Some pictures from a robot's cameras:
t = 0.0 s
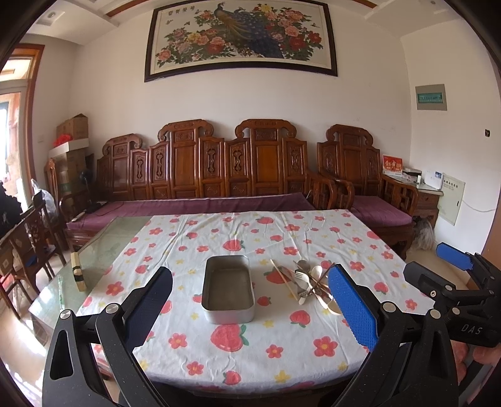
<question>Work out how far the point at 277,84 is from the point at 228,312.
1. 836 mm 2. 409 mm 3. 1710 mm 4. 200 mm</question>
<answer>3</answer>
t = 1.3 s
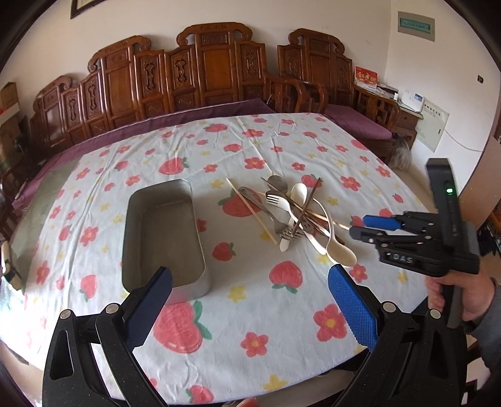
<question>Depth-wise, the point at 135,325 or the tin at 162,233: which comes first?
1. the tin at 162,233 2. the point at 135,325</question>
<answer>2</answer>
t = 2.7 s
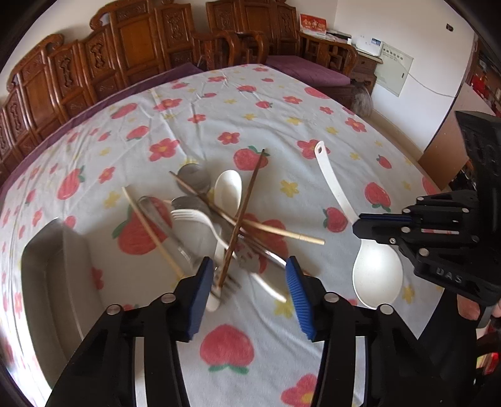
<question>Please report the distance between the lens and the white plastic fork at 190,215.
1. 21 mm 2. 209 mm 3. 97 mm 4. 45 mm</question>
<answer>2</answer>
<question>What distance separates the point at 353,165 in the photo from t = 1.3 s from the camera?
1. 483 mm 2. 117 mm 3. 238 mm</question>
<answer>1</answer>
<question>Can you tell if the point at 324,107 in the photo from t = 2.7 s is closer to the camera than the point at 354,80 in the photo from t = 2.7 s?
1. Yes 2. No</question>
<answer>1</answer>
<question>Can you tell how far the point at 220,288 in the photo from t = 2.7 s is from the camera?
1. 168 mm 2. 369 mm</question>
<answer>1</answer>
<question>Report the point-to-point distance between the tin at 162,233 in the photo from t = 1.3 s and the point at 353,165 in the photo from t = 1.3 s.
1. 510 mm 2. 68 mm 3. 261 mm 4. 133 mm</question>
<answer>1</answer>
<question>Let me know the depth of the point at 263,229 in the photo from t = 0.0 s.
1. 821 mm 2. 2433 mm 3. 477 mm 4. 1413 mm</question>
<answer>1</answer>
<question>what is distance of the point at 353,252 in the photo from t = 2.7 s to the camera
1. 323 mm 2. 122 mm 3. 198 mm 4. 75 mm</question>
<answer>3</answer>
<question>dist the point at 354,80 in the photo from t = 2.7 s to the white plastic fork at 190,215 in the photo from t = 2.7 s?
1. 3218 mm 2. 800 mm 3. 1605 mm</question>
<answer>3</answer>
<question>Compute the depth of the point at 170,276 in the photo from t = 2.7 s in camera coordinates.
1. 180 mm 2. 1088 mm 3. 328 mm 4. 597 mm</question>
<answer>1</answer>
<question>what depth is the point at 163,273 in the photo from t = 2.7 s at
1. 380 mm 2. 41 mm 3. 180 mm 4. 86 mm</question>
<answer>3</answer>
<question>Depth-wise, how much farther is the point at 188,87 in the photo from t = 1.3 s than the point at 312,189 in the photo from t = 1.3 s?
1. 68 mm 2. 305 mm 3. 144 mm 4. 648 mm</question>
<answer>4</answer>
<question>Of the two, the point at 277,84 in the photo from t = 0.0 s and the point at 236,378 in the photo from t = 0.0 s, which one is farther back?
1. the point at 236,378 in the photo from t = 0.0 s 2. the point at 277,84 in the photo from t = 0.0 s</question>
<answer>2</answer>
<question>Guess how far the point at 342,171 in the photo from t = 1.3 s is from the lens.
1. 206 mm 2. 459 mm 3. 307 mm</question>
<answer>2</answer>
